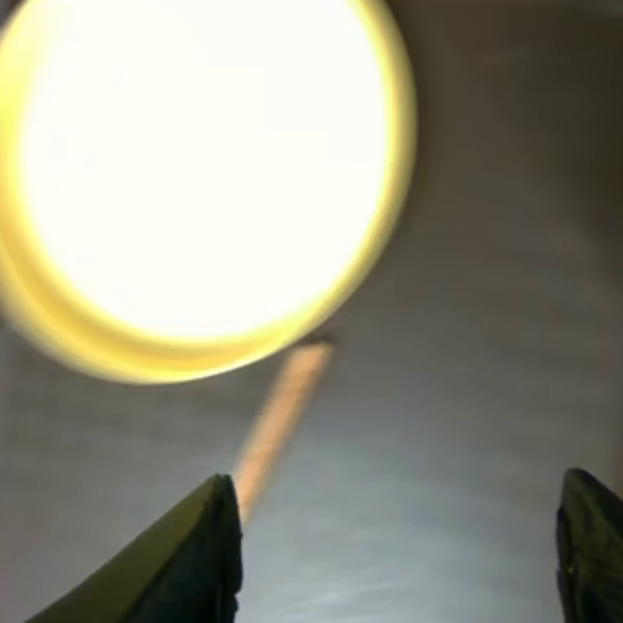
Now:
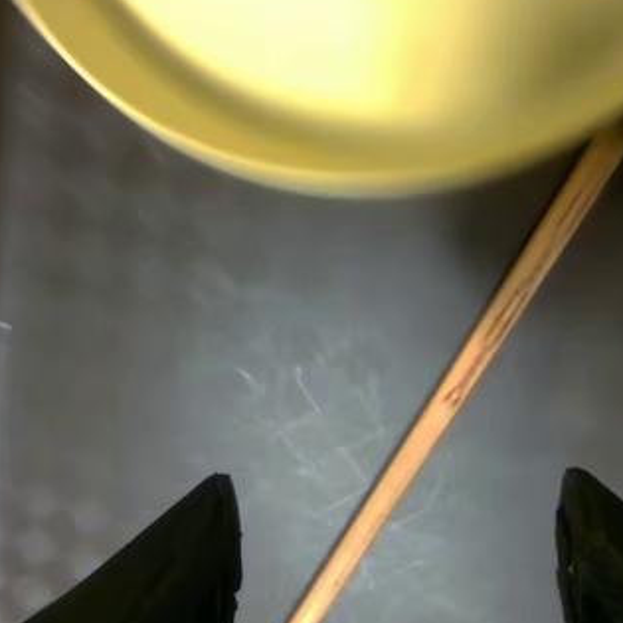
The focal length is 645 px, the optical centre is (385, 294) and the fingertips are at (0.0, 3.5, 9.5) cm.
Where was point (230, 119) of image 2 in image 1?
[138, 352]
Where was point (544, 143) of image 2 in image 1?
[289, 337]
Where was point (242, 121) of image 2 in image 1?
[144, 352]
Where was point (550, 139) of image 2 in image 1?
[292, 335]
